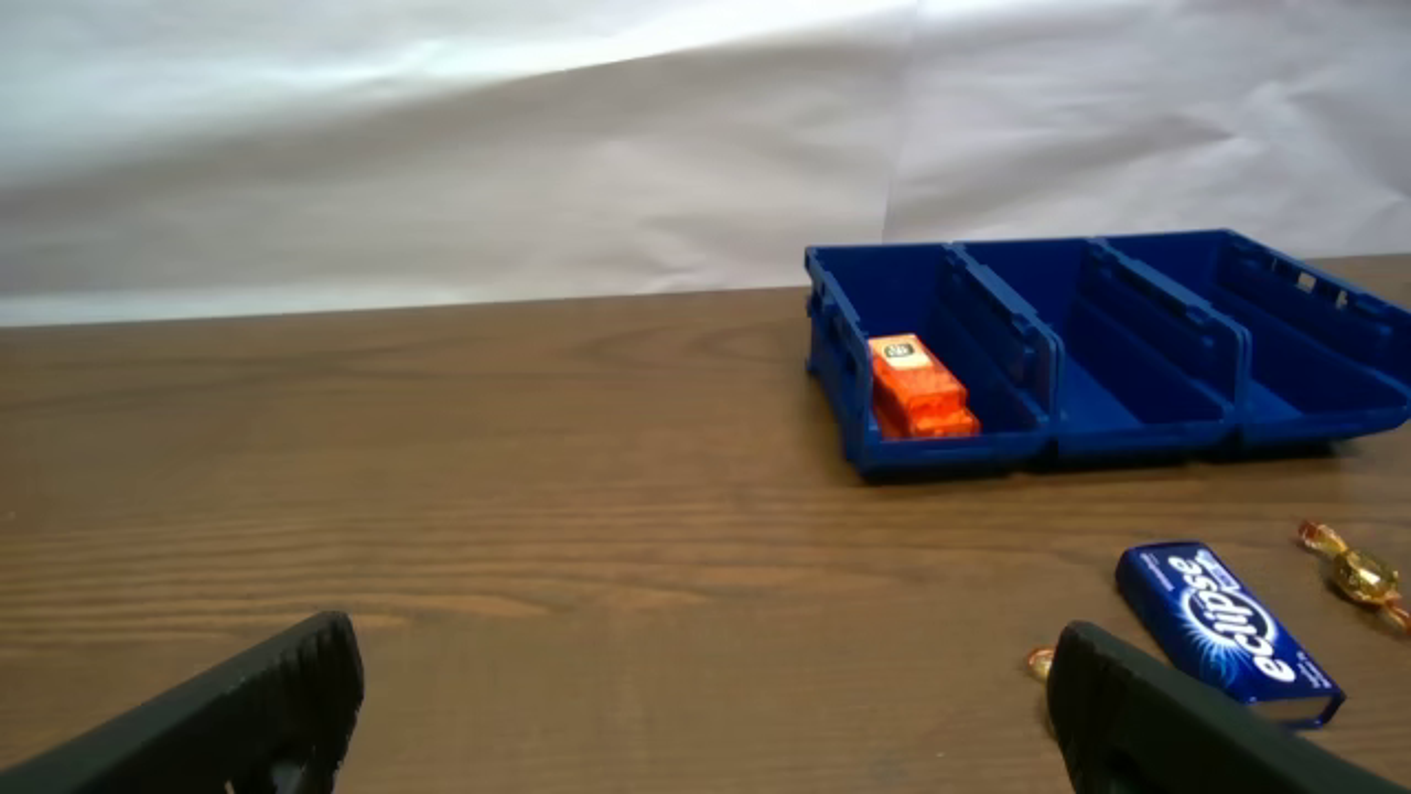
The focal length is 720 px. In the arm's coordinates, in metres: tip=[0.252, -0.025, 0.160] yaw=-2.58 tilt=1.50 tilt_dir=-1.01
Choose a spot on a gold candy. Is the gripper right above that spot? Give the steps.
Gold candy: at (1363, 576)
Spot straight below the gripper: below the picture
Error right in the picture ≈ 0.279 m
Error up in the picture ≈ 0.181 m
Picture right, in the arm's axes = (cos(yaw), sin(yaw)) = (cos(-2.58), sin(-2.58)) = (-0.846, -0.533)
Picture up, in the arm's axes = (-sin(yaw), cos(yaw)) = (0.533, -0.846)
Move = error right × picture right + error up × picture up = 0.279 × (-0.846, -0.533) + 0.181 × (0.533, -0.846) = (-0.140, -0.302) m
Goal = tip + move = (0.252, -0.025) + (-0.140, -0.302) = (0.112, -0.327) m
Distance to move = √((-0.140)² + (-0.302)²) = 0.333 m
Lined up (within 0.02 m)? 0.333 ≥ 0.02, so no
